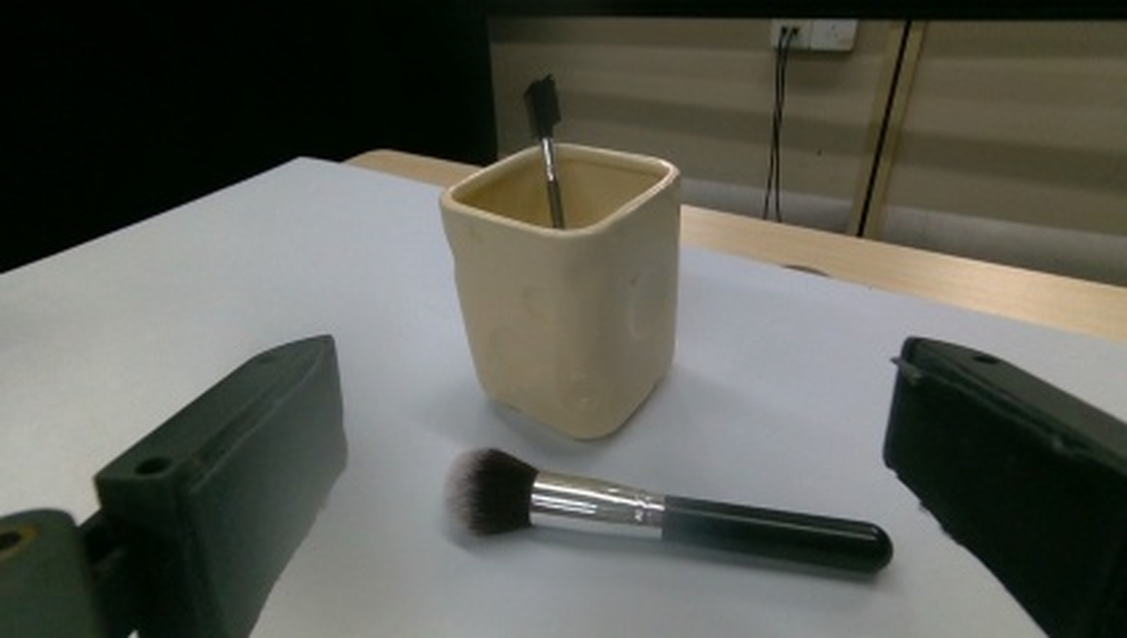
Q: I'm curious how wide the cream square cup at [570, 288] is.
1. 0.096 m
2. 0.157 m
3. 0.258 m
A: 1.
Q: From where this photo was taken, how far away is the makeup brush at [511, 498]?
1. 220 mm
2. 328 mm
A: 1.
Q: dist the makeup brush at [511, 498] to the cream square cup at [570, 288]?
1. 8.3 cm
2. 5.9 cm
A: 1.
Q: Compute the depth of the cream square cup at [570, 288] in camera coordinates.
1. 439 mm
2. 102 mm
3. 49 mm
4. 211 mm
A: 4.
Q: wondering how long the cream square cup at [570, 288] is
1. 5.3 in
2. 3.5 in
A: 1.
